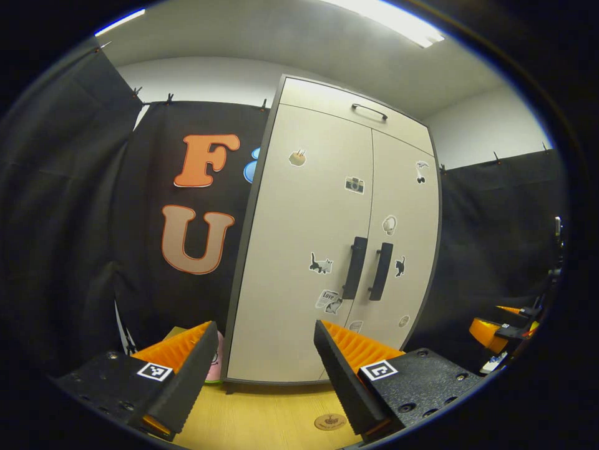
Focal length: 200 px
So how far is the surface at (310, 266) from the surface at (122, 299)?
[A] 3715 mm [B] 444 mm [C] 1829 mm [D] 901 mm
[D]
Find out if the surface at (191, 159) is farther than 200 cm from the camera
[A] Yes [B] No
[B]
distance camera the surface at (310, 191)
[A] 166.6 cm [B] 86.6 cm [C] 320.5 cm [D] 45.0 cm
[D]
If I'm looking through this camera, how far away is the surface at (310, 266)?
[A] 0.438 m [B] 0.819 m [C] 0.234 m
[A]
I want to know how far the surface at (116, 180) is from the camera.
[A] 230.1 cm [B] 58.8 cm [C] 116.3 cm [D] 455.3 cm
[B]
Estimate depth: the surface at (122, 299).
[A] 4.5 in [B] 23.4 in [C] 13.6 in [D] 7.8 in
[B]
